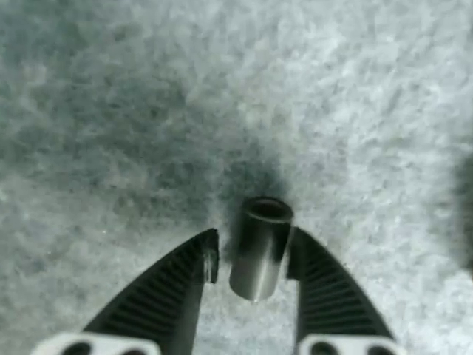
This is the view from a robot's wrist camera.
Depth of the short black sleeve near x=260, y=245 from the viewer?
Around 109 mm.

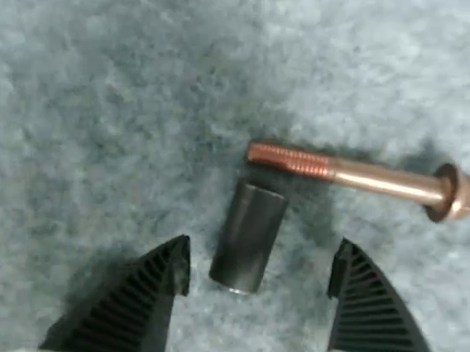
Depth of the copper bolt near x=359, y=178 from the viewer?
Around 124 mm.

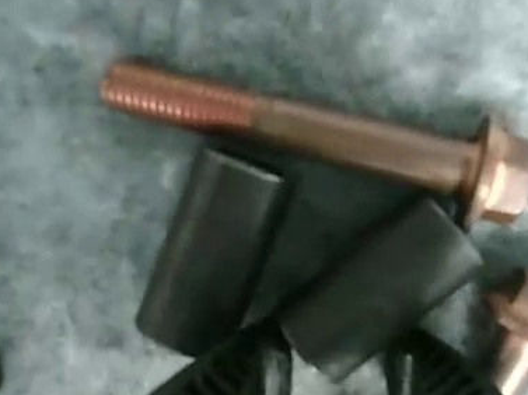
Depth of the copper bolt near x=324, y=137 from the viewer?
Around 115 mm.

